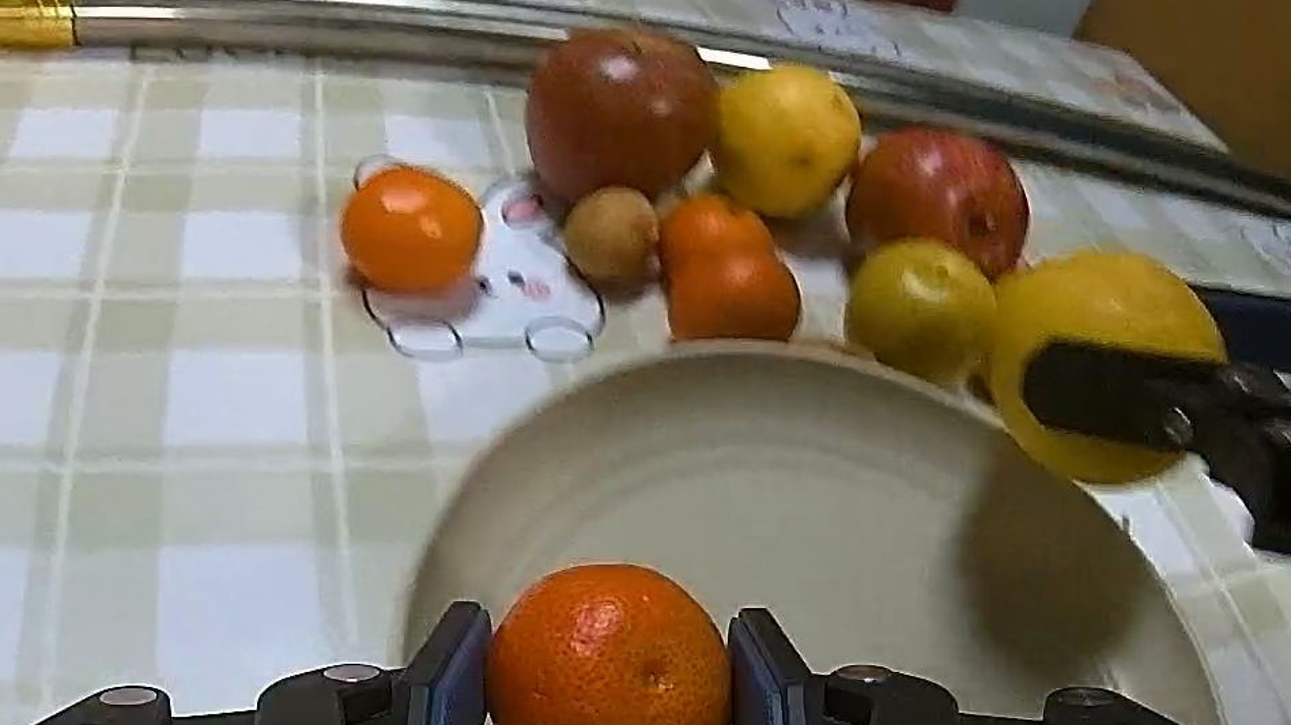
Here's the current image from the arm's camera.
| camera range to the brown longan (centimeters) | 28.7 |
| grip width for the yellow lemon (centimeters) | 4.8 |
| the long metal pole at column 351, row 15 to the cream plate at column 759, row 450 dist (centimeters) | 22.1 |
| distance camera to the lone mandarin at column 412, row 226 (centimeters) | 25.8 |
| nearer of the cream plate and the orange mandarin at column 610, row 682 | orange mandarin |
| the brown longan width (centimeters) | 2.7 |
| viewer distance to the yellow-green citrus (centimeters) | 26.9 |
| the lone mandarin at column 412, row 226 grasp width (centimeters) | 3.8 |
